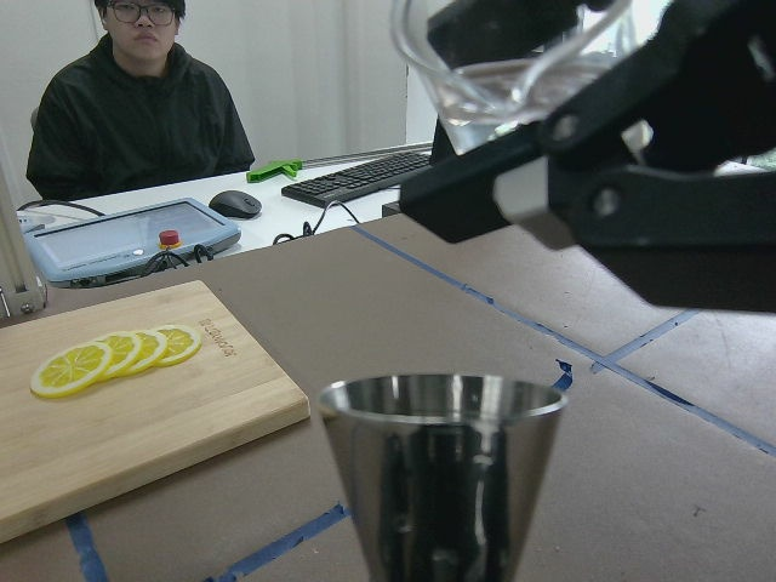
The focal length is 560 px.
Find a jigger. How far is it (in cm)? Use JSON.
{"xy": [440, 455], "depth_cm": 9.9}
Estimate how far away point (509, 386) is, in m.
0.16
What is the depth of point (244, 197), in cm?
110.9
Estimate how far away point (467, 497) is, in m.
0.10
